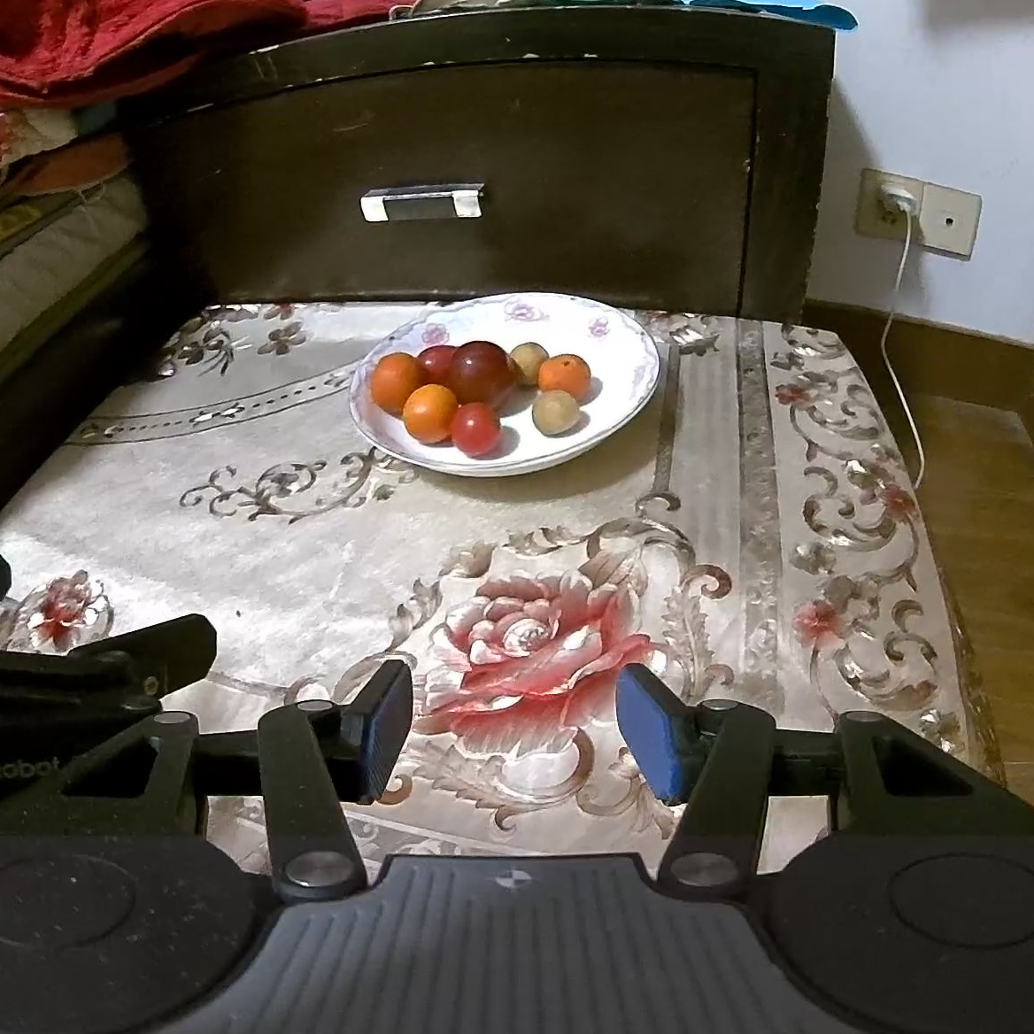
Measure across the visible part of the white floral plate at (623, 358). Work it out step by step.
True size ≈ 17.7 cm
Edge pixels: (350, 395), (658, 375)
Apparent size = √((658 − 350)² + (395 − 375)²) = 309 px
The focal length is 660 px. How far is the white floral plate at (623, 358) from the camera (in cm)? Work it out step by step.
Depth = focal length × true size / apparent size = 660 × 17.7 / 309 = 37.8 cm
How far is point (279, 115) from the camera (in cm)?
39.9
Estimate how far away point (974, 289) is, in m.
0.69
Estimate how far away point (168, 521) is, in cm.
35.5
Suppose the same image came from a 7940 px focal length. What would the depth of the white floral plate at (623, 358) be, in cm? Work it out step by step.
Depth = focal length × true size / apparent size = 7940 × 17.7 / 309 = 454.8 cm
